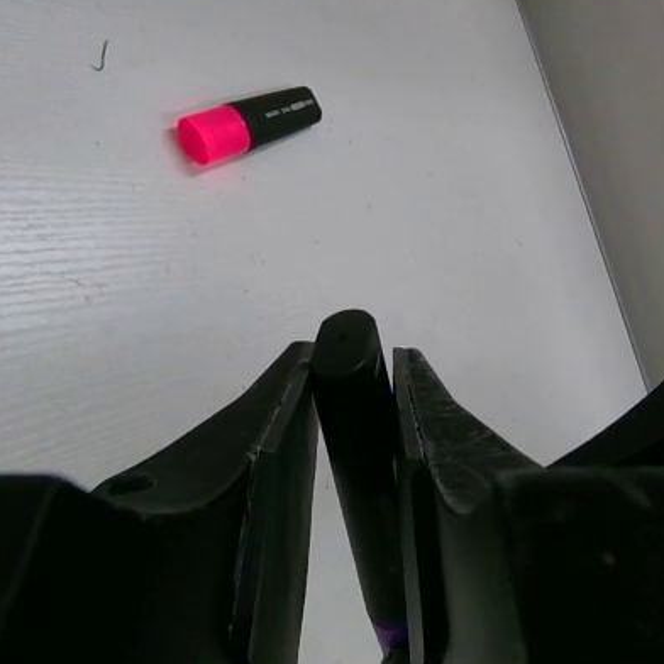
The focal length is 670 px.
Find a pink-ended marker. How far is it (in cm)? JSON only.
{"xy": [212, 136], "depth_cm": 32.7}
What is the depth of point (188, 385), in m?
0.30
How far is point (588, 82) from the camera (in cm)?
78.3
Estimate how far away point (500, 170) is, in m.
0.59
